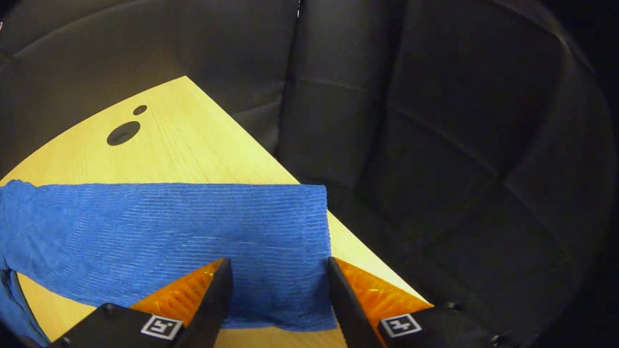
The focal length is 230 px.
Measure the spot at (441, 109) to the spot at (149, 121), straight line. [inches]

The distance is about 22 inches.

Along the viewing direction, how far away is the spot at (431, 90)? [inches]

It's roughly 17 inches from the lens.

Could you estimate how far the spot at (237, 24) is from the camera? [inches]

14 inches, roughly.

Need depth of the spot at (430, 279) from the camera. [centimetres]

Maybe 68 centimetres.

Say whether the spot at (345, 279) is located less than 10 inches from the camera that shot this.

Yes.

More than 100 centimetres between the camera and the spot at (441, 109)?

No.

